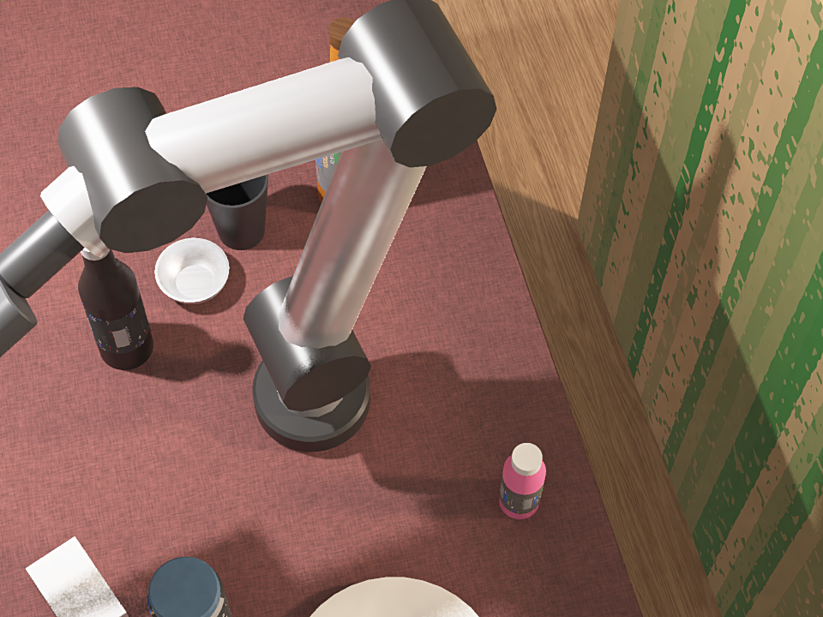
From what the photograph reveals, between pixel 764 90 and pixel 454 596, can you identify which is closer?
pixel 454 596

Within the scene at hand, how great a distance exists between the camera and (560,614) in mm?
1649

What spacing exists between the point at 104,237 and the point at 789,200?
904 millimetres

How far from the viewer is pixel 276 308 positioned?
5.282ft

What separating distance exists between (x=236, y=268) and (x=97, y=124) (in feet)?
1.669

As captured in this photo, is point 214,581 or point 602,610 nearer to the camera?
point 214,581

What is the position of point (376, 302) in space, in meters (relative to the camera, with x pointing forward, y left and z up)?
(1.820, 0.039, 0.007)

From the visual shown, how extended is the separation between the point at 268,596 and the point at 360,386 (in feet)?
0.797

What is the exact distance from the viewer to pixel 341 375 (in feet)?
5.304

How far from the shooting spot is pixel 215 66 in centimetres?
197.4

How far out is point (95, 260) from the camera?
159.7 cm

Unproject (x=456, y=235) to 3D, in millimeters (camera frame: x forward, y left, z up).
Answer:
(1863, -52, 84)

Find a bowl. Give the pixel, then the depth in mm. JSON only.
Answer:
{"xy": [192, 271], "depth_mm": 1832}

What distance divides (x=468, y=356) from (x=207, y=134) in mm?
550

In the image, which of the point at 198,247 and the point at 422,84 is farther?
the point at 198,247

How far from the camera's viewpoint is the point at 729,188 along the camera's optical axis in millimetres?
2107

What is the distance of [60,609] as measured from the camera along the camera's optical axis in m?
1.615

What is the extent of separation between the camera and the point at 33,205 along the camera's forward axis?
1.876m
